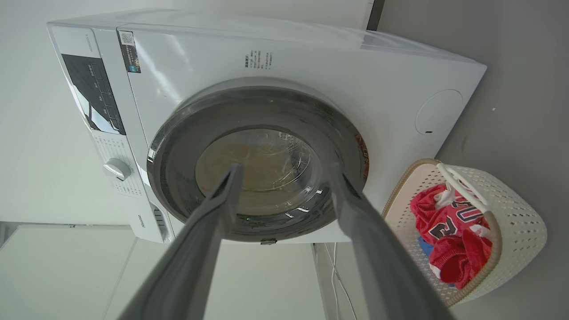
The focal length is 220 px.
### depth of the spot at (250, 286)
49.4 inches

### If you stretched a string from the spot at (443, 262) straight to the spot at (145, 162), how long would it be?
26.0 inches

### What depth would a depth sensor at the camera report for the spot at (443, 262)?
16.4 inches

